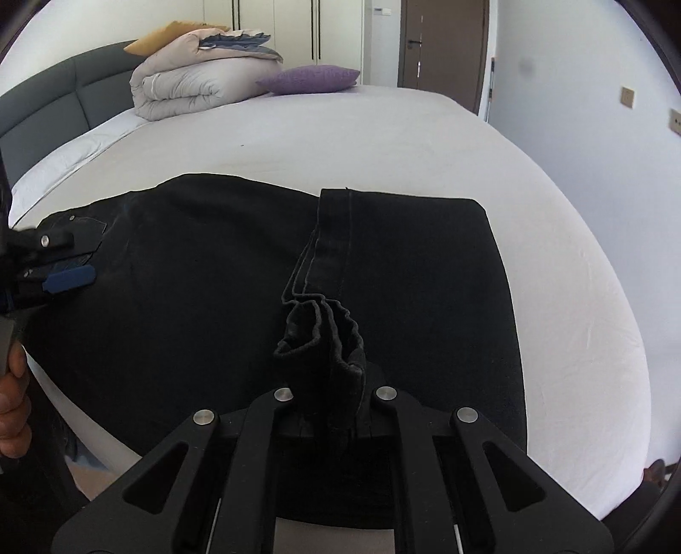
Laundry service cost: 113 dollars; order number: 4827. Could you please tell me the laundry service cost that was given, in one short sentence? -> The laundry service cost is 113 dollars.
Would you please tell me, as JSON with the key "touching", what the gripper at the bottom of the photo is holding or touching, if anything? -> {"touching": "bunched black fabric"}
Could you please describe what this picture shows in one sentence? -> A black garment lies partly folded on a white-covered bed, with gripper jaws at its near edge, a hand holding another device at the left, and bedding and a purple pillow in the background.
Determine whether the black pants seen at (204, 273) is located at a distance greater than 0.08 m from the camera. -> yes
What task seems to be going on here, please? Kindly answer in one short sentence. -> Someone seems to be folding a piece of clothing.
